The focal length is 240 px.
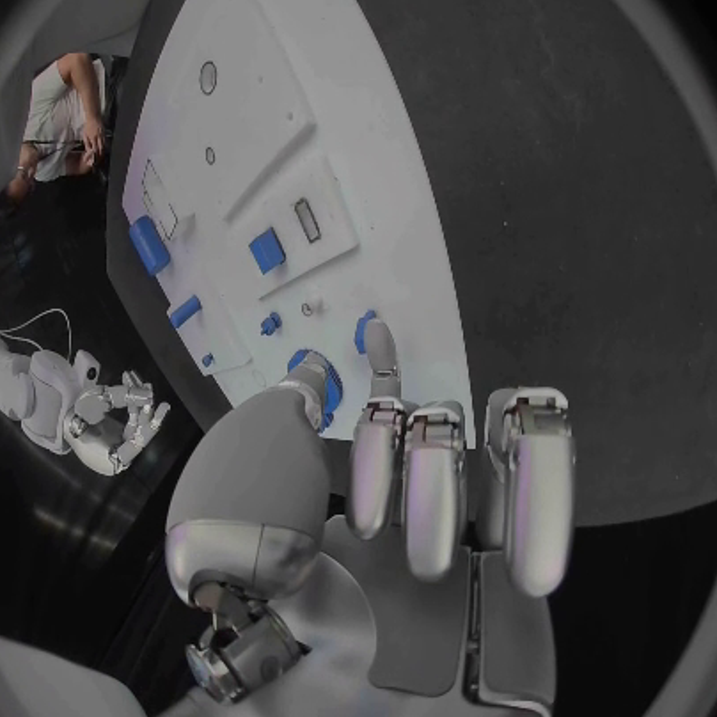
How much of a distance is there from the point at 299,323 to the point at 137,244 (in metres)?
0.24

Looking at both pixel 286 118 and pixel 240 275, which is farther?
pixel 240 275

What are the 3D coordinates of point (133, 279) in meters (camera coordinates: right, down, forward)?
(-0.465, -0.144, 0.365)

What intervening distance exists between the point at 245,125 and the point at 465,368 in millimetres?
204

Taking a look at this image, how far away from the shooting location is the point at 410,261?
0.14 meters

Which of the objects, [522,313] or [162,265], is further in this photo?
[162,265]

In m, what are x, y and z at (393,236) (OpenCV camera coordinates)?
(0.021, -0.059, 0.141)

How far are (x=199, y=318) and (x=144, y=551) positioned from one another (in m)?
1.55

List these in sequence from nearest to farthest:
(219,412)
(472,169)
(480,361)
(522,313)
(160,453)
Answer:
(472,169), (522,313), (480,361), (219,412), (160,453)

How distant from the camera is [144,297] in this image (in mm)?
376

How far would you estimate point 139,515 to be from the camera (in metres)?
0.91

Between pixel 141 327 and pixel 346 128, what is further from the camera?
pixel 141 327

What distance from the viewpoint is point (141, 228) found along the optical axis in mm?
209

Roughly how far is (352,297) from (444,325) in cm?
6.7

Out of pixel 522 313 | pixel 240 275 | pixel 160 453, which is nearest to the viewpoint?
pixel 522 313

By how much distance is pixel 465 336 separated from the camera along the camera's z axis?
0.16 m

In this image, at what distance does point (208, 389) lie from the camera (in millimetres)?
423

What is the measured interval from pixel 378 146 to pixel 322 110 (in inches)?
1.54

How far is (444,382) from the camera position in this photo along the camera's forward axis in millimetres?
179

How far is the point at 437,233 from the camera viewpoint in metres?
0.13

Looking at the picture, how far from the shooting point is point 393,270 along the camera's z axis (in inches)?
6.02

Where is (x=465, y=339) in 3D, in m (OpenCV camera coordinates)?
(0.073, -0.011, 0.157)

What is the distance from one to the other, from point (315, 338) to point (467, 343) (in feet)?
0.41
